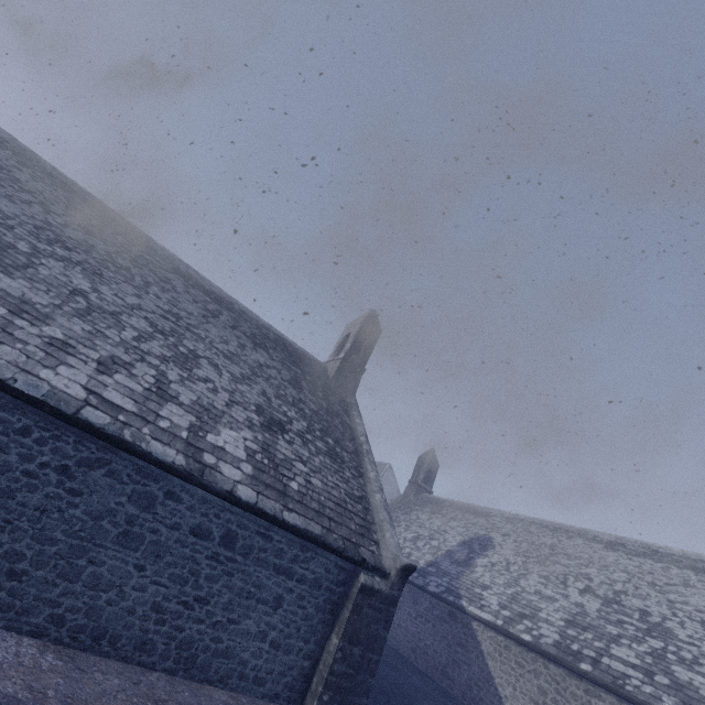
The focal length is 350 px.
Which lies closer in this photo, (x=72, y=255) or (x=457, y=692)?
(x=72, y=255)

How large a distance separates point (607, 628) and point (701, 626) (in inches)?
115

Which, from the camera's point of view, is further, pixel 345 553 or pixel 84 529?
pixel 345 553

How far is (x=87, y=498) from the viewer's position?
19.1 ft

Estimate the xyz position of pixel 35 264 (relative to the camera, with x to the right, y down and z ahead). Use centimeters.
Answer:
(-694, -192, 772)

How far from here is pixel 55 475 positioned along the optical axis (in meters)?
5.67

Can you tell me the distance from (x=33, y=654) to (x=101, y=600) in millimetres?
908

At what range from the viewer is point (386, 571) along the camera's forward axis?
329 inches

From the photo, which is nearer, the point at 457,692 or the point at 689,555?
the point at 457,692

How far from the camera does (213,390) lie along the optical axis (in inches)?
349

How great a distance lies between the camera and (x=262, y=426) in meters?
9.20

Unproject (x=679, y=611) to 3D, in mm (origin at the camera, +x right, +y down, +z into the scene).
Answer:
(11995, 9527, 12945)

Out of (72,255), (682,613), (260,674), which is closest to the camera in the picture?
(260,674)

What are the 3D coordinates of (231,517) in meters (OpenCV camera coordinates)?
(-2.38, 3.25, 6.96)

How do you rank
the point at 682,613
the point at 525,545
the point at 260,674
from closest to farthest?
the point at 260,674 → the point at 682,613 → the point at 525,545

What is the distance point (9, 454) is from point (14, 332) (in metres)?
2.15

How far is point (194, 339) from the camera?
32.7 ft

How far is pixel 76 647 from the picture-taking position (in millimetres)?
5445

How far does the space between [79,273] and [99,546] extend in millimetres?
6304

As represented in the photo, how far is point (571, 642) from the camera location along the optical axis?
40.9 ft

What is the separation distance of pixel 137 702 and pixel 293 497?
3.87 meters

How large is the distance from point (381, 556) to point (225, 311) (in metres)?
9.50

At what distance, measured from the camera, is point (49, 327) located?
6.73 meters
